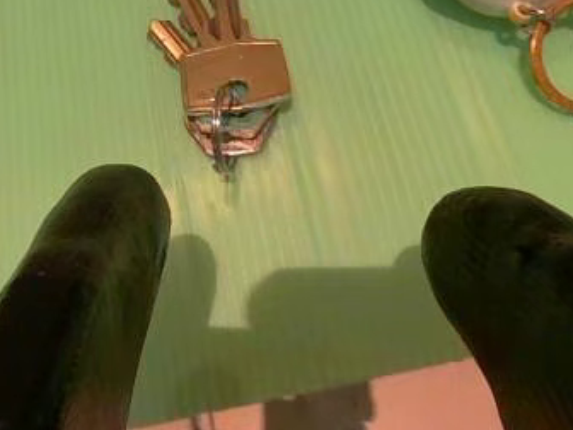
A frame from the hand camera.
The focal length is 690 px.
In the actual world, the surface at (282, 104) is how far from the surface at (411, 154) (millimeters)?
36 millimeters
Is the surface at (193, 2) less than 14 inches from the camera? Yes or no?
yes
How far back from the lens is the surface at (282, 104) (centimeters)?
17.8 centimeters
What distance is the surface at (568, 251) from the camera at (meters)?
0.079 meters
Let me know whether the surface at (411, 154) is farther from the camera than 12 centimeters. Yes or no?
yes
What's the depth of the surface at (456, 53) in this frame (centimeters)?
18.1 centimeters
